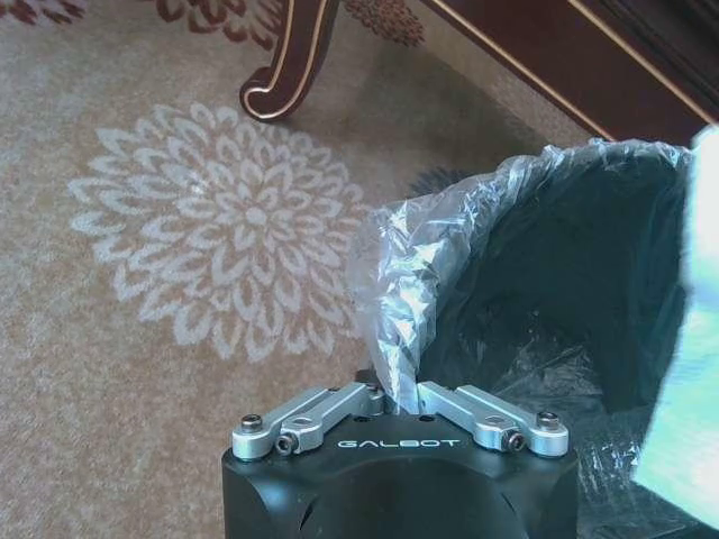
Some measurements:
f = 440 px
Query: How far is the carved table leg at <293, 62> away from point <206, 17> in millimetres? Digits only.
Result: 285
Query: Please give distance of point <452, 53> from point <62, 293>. Use millimetres. Digits only.
Result: 1201
Query: Find which of point <380, 182> and the carved table leg at <293, 62> lies farther from the camera.
Result: point <380, 182>
